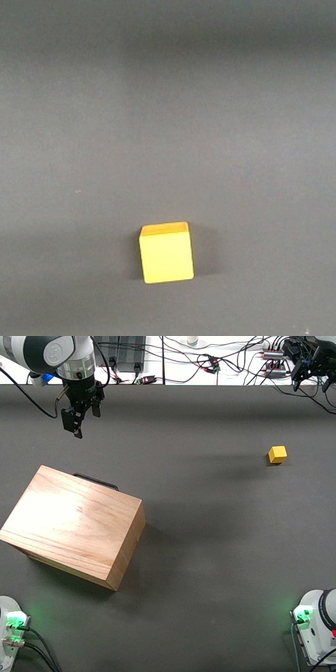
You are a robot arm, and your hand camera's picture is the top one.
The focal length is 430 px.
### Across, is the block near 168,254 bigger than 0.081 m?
no

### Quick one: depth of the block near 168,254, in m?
0.426 m

